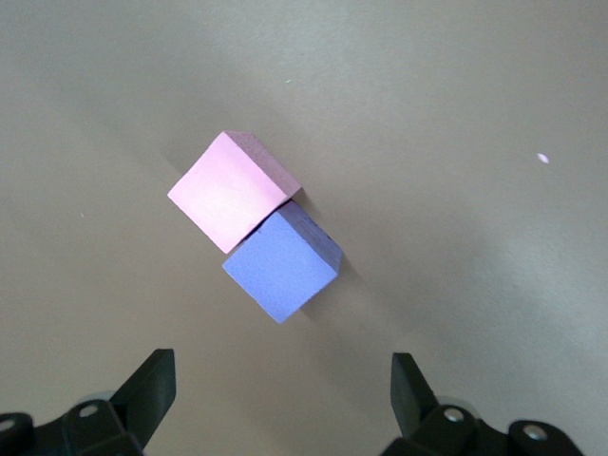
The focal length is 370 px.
Q: How wide does the hand have to open to take the pink block at pixel [235, 185]? Answer in a sentence.
A: The pink block at pixel [235, 185] is approximately 77 millimetres in width.
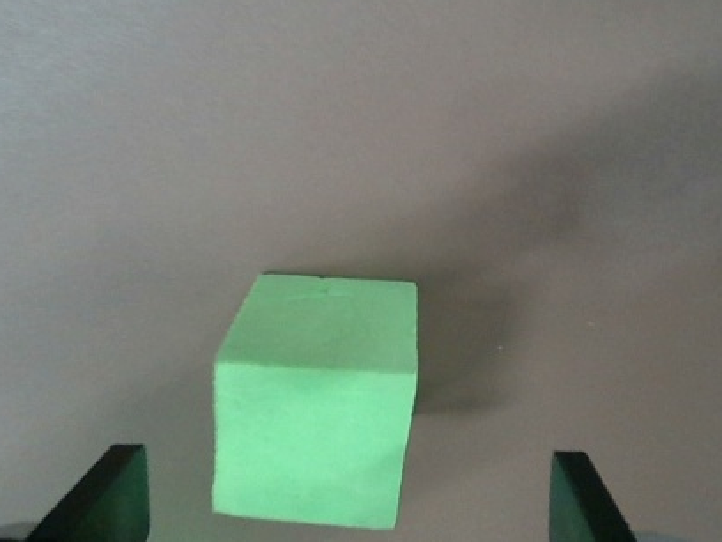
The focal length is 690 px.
Q: How wide does the hand have to open to take the green block at pixel [319, 355]? Answer in a sentence.
A: The green block at pixel [319, 355] is approximately 57 millimetres in width.
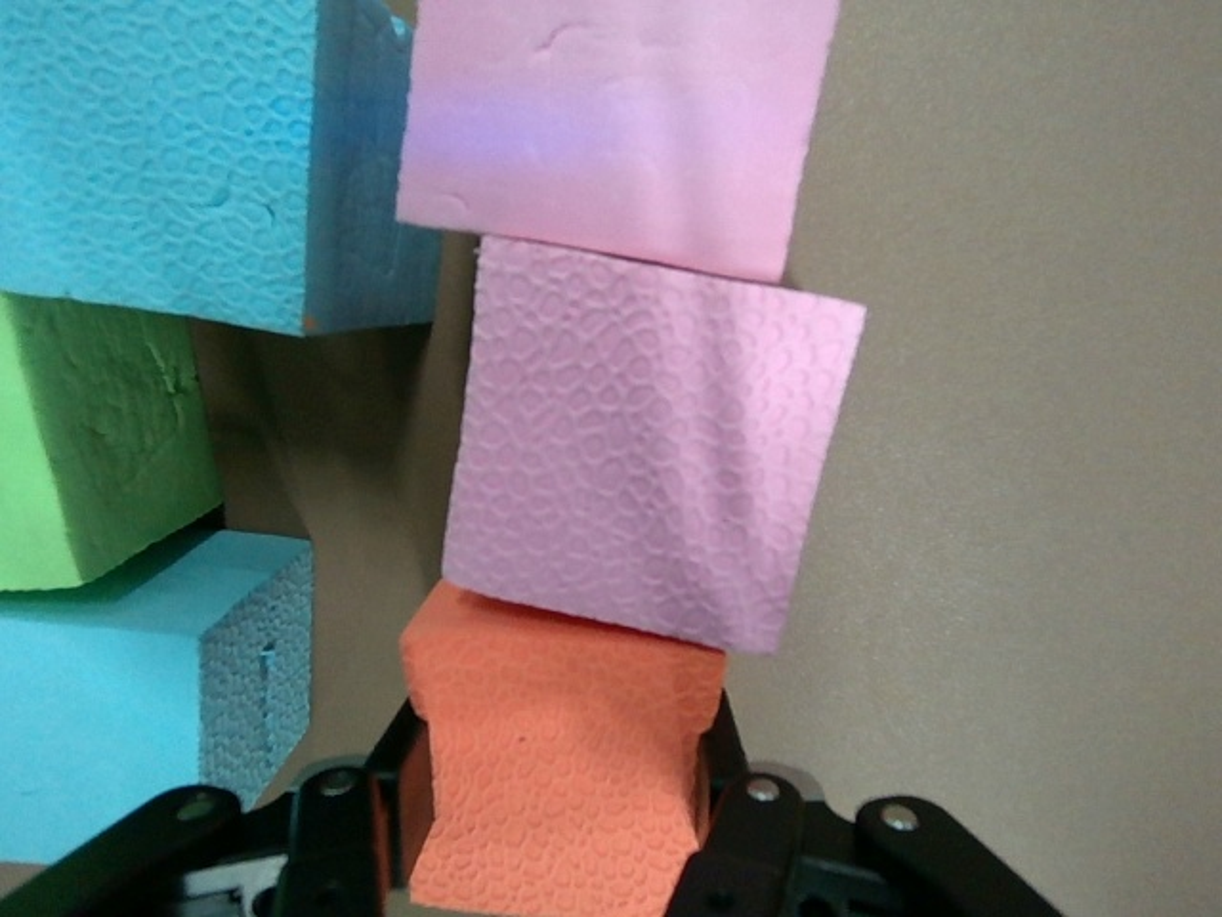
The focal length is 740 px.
Q: How wide does the hand have to open to take the mauve-pink block at pixel [652, 411]? Answer in a sentence.
A: The mauve-pink block at pixel [652, 411] is approximately 58 millimetres in width.
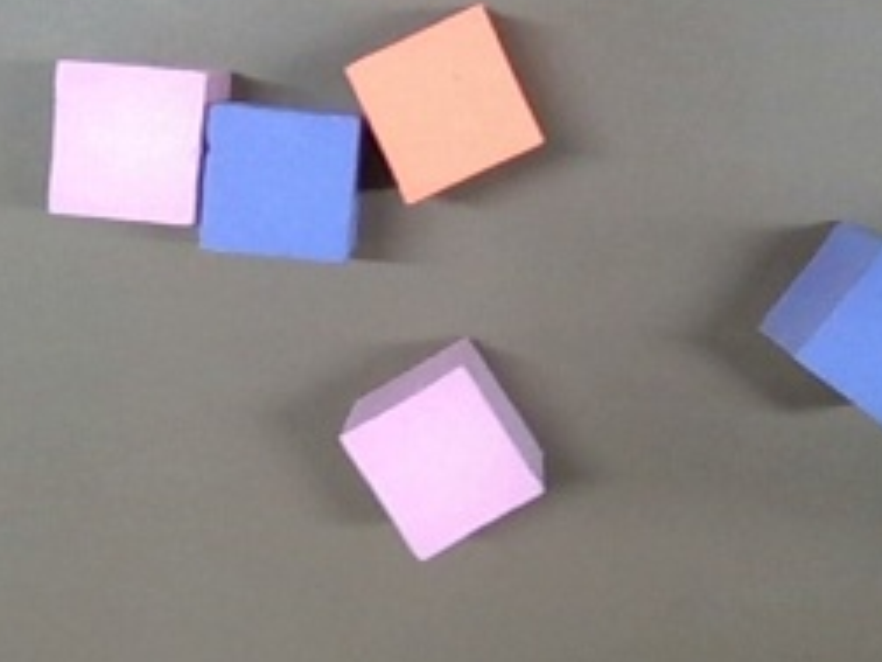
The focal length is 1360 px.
Q: How wide does the hand have to open to take the orange foam cube at pixel [439, 92]? Answer in a sentence.
A: The orange foam cube at pixel [439, 92] is approximately 58 millimetres in width.
